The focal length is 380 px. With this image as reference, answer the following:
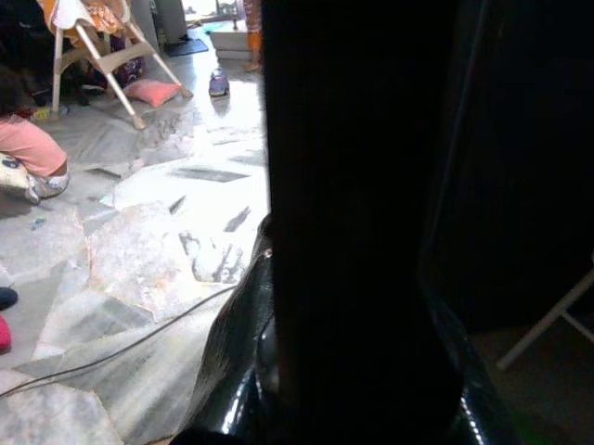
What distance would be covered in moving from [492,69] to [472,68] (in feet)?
0.10

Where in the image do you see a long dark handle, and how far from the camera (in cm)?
[356,184], 5.3 cm

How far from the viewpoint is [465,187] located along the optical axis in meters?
0.67

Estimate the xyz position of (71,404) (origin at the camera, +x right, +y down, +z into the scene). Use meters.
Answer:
(-0.526, 0.418, 0.860)

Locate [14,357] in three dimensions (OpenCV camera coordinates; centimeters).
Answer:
(-73.4, 34.6, 96.3)

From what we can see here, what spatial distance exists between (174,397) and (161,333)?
189mm

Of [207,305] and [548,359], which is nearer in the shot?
[548,359]

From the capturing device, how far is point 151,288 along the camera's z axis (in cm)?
111.9

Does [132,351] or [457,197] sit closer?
[457,197]

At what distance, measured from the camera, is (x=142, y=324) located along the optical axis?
1.02 metres

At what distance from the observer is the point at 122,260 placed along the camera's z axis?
1.22m

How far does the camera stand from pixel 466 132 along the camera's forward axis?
0.60m

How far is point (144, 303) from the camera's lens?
1076 millimetres

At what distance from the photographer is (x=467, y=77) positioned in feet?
1.78

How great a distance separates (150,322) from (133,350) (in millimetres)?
89

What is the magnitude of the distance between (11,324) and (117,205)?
0.56 meters

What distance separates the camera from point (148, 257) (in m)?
1.23

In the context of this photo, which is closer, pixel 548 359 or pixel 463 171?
pixel 463 171
